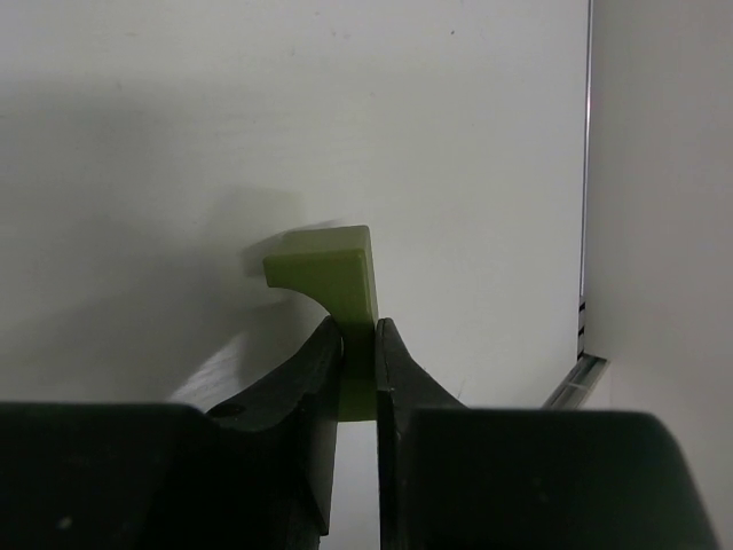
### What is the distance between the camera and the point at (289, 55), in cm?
15.3

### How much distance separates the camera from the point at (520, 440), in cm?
3.2

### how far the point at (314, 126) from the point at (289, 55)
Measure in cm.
2.5

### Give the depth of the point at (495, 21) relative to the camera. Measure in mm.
257

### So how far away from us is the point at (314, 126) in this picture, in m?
0.165

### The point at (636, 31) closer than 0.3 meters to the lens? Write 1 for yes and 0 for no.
0

